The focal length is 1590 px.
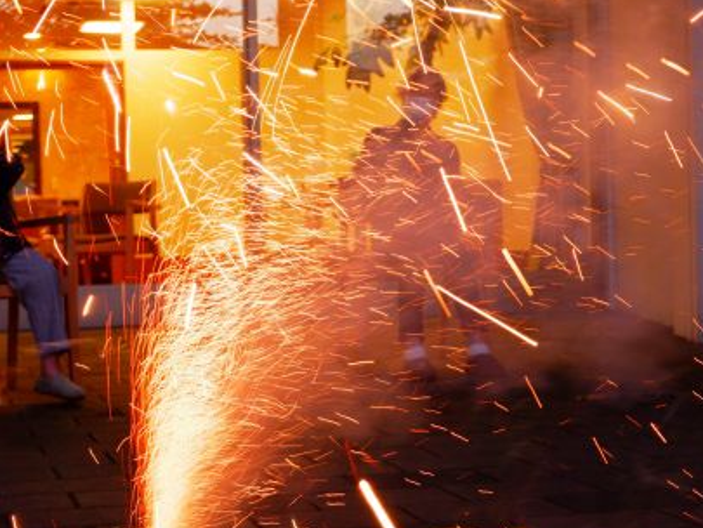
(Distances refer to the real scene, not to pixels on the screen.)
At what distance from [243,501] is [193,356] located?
75cm

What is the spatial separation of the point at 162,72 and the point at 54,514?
702 centimetres

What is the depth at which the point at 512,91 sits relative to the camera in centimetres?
1065

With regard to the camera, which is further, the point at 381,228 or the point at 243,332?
the point at 381,228

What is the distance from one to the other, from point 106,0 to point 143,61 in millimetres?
538

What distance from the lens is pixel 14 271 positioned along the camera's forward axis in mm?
6771

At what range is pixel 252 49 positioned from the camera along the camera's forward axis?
1093 centimetres

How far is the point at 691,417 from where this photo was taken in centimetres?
608

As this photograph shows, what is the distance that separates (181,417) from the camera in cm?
458

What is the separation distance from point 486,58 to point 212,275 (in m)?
5.26

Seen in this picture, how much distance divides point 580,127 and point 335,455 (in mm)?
5686

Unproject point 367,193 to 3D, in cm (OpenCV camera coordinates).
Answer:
(7, -34, 762)

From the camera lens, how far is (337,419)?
6.20 metres

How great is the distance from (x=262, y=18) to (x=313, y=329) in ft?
12.5

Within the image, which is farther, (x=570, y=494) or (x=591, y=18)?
(x=591, y=18)

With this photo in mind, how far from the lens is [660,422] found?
5.95 meters

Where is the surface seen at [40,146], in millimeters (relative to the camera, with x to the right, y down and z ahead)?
(-2154, -813, 10946)

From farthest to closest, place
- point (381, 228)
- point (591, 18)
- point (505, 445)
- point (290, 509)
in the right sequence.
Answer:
point (591, 18) → point (381, 228) → point (505, 445) → point (290, 509)

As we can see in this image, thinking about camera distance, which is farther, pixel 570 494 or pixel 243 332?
pixel 243 332

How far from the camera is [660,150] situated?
9554mm

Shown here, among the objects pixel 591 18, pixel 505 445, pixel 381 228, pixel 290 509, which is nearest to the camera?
pixel 290 509

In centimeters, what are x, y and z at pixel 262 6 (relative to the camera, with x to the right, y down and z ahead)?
(-62, -179, 1105)

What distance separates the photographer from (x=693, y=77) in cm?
898
